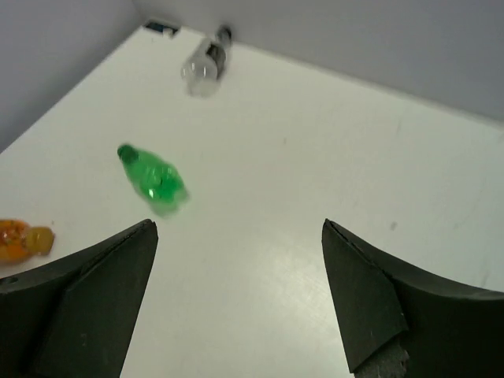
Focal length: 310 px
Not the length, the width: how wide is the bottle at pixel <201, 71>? 0.065m.
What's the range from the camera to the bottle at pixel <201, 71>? 0.553m.
